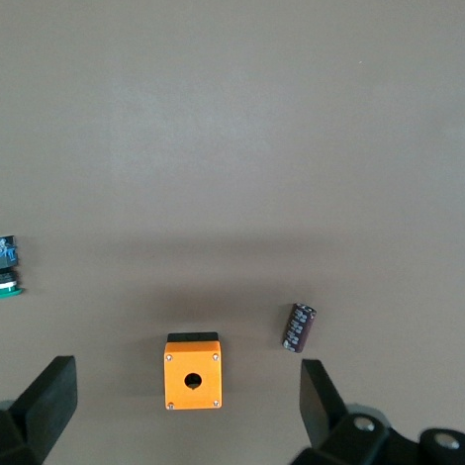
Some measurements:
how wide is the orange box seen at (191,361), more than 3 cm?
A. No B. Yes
B
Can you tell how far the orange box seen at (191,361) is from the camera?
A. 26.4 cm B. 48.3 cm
B
